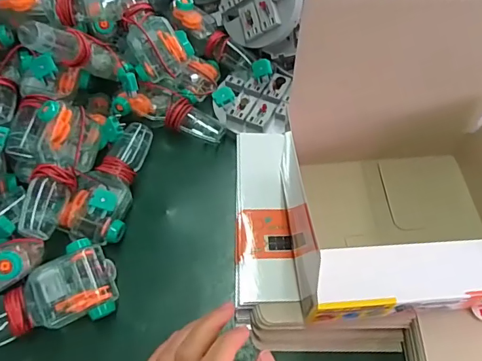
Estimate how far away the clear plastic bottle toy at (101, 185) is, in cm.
41.3
